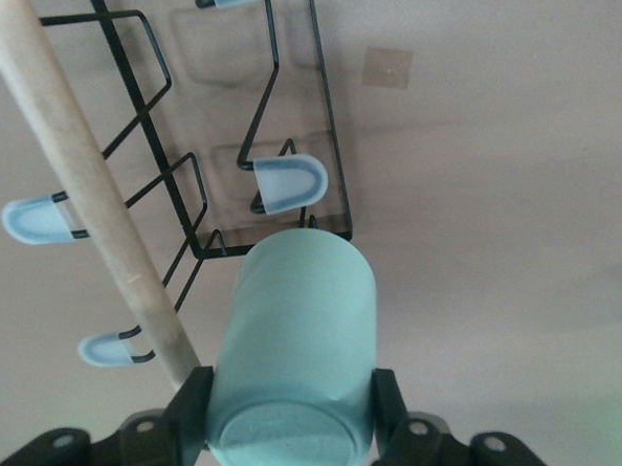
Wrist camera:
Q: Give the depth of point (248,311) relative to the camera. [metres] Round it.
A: 0.16 metres
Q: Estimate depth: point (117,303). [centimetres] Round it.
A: 38 centimetres
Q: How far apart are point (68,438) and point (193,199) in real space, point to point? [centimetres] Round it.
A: 23 centimetres
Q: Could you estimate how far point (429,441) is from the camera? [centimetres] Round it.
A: 11 centimetres
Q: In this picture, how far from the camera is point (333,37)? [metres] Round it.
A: 0.25 metres
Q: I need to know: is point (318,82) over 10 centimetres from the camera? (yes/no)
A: Yes
